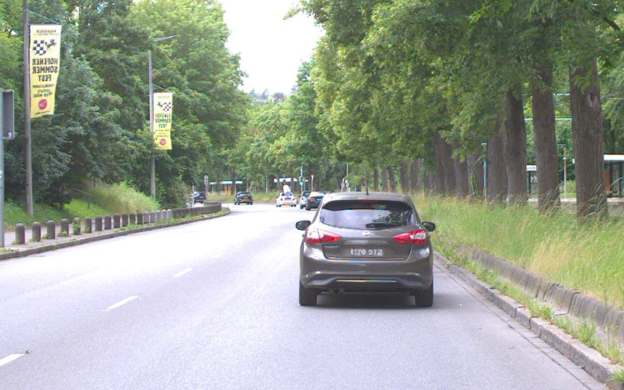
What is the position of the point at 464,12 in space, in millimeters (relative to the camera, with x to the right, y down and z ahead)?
(2804, -3353, 32625)

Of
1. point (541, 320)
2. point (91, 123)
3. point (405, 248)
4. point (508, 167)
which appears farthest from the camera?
point (91, 123)

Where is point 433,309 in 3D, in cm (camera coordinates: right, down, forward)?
(156, 147, 2279)

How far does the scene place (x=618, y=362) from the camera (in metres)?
14.7

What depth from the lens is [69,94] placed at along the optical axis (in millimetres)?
69301

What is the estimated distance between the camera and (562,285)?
72.9 feet

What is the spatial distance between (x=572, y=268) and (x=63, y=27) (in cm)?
4833

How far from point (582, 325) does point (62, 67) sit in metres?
53.7

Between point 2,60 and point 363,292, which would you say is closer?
point 363,292

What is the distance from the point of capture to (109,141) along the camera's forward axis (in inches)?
3042

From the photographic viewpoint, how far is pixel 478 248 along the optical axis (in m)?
37.6

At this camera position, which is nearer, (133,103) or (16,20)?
(16,20)

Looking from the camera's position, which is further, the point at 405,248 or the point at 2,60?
the point at 2,60

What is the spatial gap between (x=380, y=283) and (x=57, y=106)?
160ft

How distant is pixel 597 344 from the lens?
16.2m

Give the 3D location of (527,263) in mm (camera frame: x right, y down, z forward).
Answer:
(3408, 1074, 27848)

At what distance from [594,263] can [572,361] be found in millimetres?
8064

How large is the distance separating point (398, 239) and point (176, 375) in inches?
313

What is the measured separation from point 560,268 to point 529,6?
8.28 meters

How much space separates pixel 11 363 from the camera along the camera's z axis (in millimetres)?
15431

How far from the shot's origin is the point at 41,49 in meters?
73.7

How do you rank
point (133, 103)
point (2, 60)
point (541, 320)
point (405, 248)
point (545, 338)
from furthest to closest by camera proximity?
1. point (133, 103)
2. point (2, 60)
3. point (405, 248)
4. point (541, 320)
5. point (545, 338)

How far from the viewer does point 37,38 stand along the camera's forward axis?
218 feet
